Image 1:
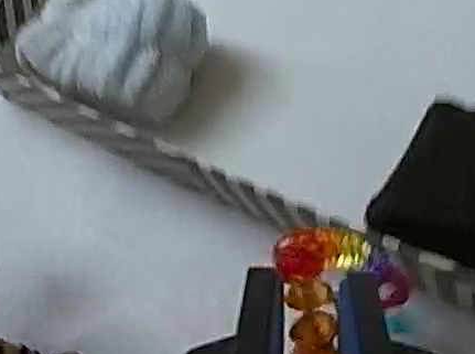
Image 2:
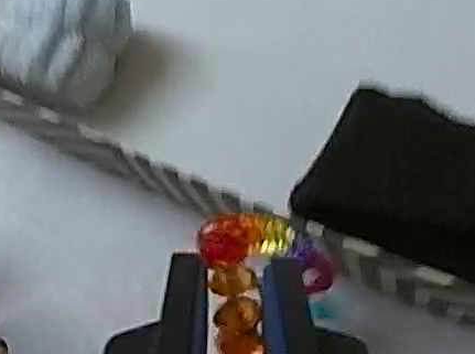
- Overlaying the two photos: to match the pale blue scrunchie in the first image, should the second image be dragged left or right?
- Right
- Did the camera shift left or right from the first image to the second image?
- Right
